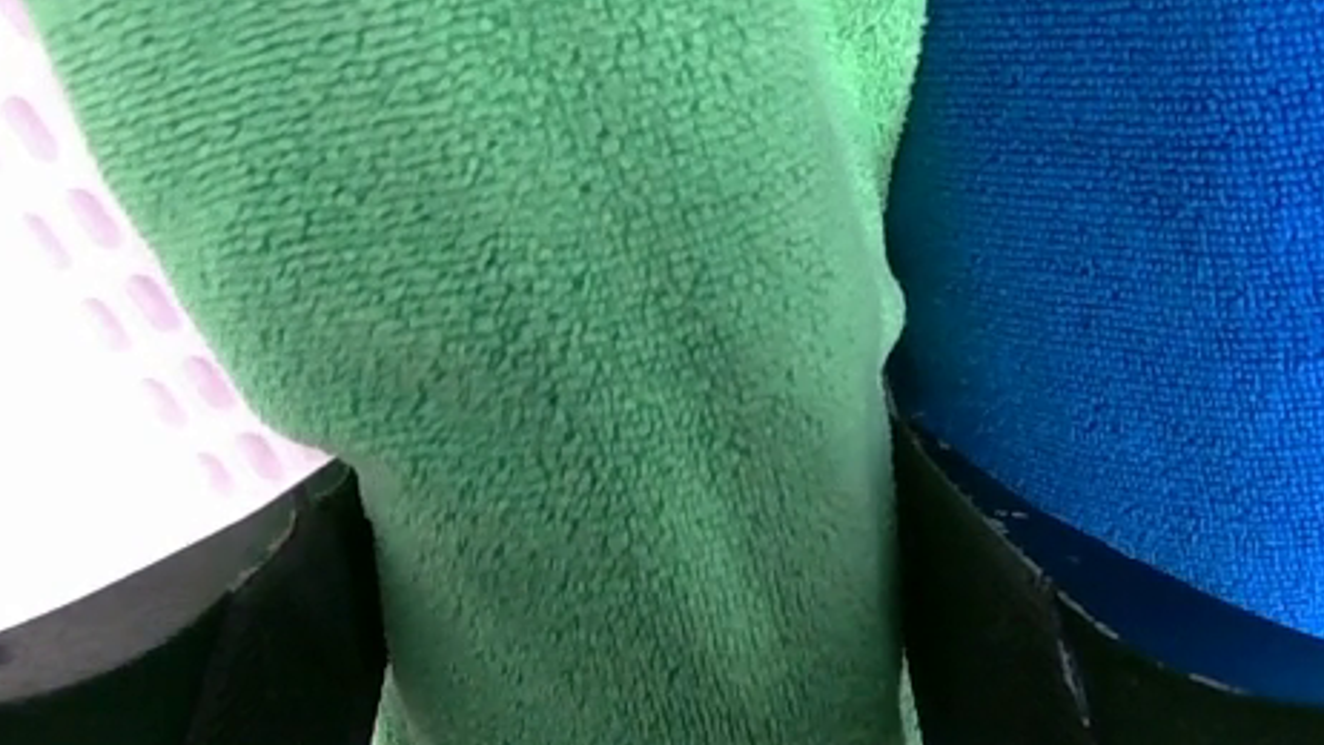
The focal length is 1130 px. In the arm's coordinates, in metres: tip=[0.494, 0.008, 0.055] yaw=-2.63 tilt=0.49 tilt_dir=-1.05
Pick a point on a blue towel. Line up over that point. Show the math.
Blue towel: pixel (1250, 78)
Spot straight below the gripper: (648, 428)
Offset right in the picture ≈ 0.057 m
Offset up in the picture ≈ 0.051 m
Picture right, in the arm's axes = (cos(yaw), sin(yaw)) = (cos(-2.63), sin(-2.63)) = (-0.872, -0.490)
Picture up, in the arm's axes = (-sin(yaw), cos(yaw)) = (0.490, -0.872)
Move = offset right × picture right + offset up × picture up = 0.057 × (-0.872, -0.490) + 0.051 × (0.490, -0.872) = (-0.025, -0.072) m
Goal = tip + move = (0.494, 0.008) + (-0.025, -0.072) = (0.469, -0.064) m
Distance to move = √((-0.025)² + (-0.072)²) = 0.076 m
Lined up to begin with (within 0.02 m)? 0.076 ≥ 0.02, so no
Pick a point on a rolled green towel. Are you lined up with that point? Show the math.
Rolled green towel: pixel (505, 136)
Spot straight below the gripper: (648, 428)
Offset right in the picture ≈ -0.011 m
Offset up in the picture ≈ 0.048 m
Picture right, in the arm's axes = (cos(yaw), sin(yaw)) = (cos(-2.63), sin(-2.63)) = (-0.872, -0.490)
Picture up, in the arm's axes = (-sin(yaw), cos(yaw)) = (0.490, -0.872)
Move = offset right × picture right + offset up × picture up = -0.011 × (-0.872, -0.490) + 0.048 × (0.490, -0.872) = (0.033, -0.036) m
Goal = tip + move = (0.494, 0.008) + (0.033, -0.036) = (0.527, -0.028) m
Distance to move = √(0.033² + (-0.036)²) = 0.049 m
Lined up (within 0.02 m)? 0.049 ≥ 0.02, so no
